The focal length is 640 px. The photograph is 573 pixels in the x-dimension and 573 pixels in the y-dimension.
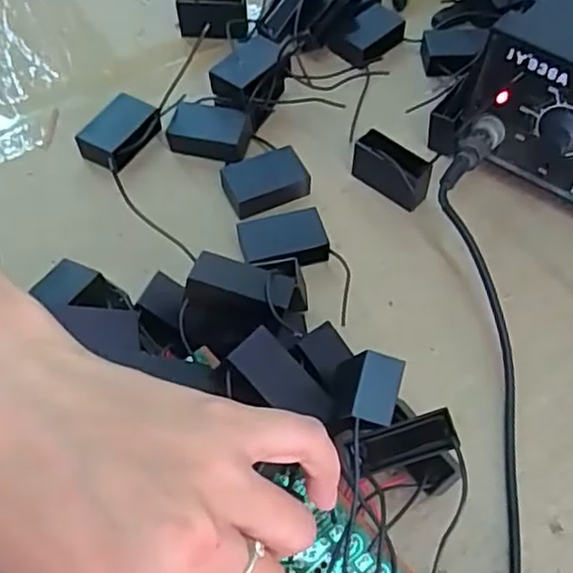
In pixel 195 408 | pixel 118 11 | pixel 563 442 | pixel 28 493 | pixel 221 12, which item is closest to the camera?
pixel 28 493

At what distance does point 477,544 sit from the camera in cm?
28.7

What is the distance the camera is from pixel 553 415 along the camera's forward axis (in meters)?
0.321

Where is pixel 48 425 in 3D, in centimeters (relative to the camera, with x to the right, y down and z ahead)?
(-6.7, 3.9, 18.3)

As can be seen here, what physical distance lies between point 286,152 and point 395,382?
0.198 meters

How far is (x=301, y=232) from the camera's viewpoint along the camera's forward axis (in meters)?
0.373

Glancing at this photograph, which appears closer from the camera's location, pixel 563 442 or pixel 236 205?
pixel 563 442

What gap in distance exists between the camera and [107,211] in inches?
16.03

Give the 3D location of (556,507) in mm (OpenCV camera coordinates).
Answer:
(131, 107, 295)

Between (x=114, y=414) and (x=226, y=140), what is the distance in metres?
0.257

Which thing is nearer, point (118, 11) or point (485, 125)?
point (485, 125)

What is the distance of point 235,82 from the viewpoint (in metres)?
0.410

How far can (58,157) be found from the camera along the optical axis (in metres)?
0.427

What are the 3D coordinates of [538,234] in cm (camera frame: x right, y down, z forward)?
(15.7, -3.2, 39.2)

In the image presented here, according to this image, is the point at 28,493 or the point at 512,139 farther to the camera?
the point at 512,139

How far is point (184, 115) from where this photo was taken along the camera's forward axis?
42.6cm

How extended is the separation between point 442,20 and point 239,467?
405 mm

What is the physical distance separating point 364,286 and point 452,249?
0.060 meters

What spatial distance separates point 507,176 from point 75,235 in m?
0.272

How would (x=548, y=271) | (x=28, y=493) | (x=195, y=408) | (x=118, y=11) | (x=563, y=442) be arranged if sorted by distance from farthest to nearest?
(x=118, y=11) → (x=548, y=271) → (x=563, y=442) → (x=195, y=408) → (x=28, y=493)

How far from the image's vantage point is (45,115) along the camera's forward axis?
45.4 centimetres

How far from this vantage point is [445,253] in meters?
0.382
